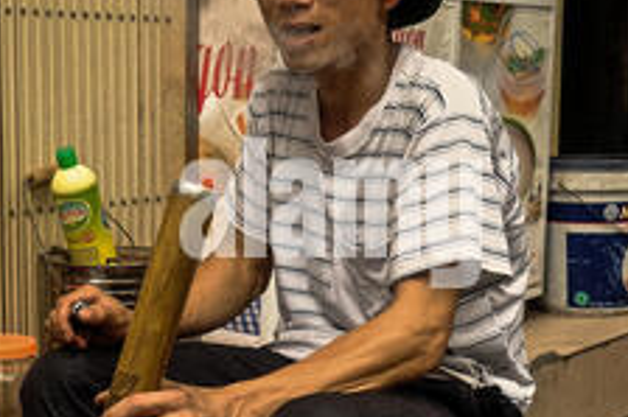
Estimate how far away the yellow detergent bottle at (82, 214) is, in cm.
294.7
